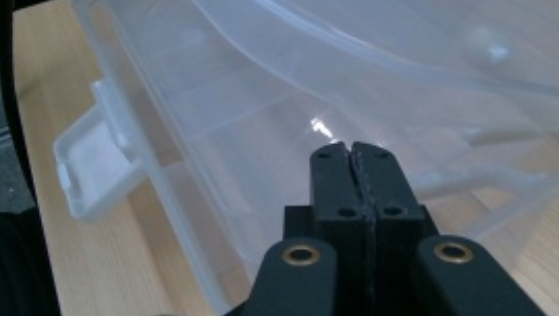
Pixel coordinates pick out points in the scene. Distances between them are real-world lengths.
> Let me check the distance from the point at [144, 308] to the point at [154, 200]. Roughly is fine.
about 0.08m
> How far would I have to move to get from the point at [312, 252] to the point at [167, 304] in a straight line? Roughly is fine.
about 0.23m
> Give me the range from the camera to the point at [144, 308]. Roughly is fine.
about 0.27m
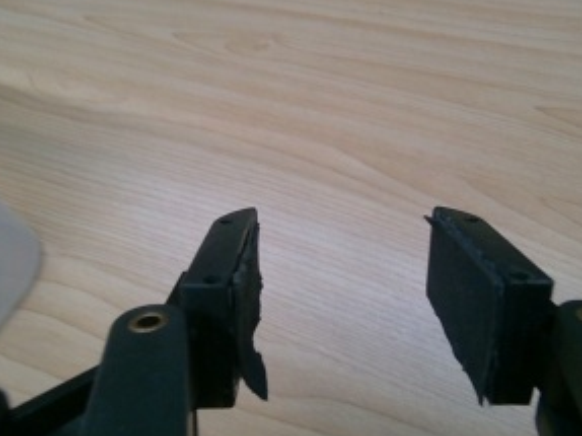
> Let me check the distance from the point at [197, 282] to the point at [203, 258]. Roughly is fine.
about 0.01m
> How far would I have to move to get from the point at [364, 76] to the point at [118, 112] in a straight line? Roughly is fine.
about 0.14m
> Give me the range from the camera to the point at [364, 76]. Roughly is fine.
about 0.24m
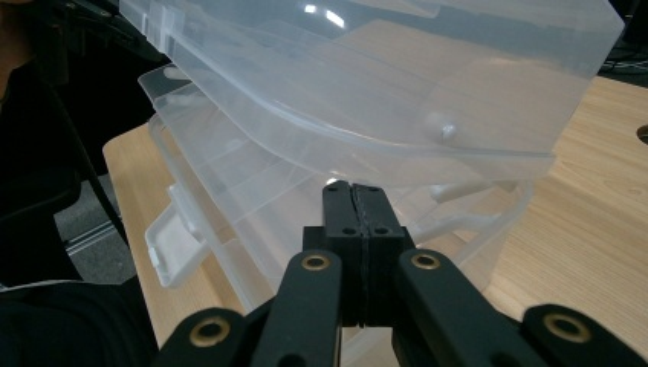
> Let me check the distance from the point at [118, 172] to the point at [427, 268]. Roughly is fine.
about 0.51m
> How far would I have to move to get from the point at [518, 268] to the point at [93, 251] in a straight line? Roughly is fine.
about 1.42m
> Give me the range from the camera to the point at [93, 251]. Roughly is fine.
about 1.24m
